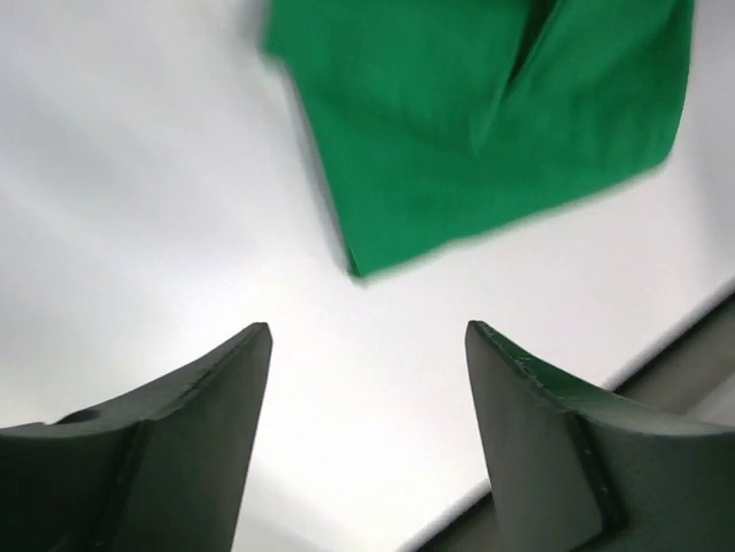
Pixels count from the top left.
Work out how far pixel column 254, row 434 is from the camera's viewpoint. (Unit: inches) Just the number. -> 5.1
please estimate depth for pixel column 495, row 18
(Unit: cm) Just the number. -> 22.4
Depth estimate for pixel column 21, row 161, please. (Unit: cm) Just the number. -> 18.6
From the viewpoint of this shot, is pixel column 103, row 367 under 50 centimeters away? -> Yes.
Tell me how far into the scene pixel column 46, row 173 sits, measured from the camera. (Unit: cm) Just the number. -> 19.0
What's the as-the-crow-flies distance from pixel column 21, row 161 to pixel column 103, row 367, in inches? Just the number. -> 4.3
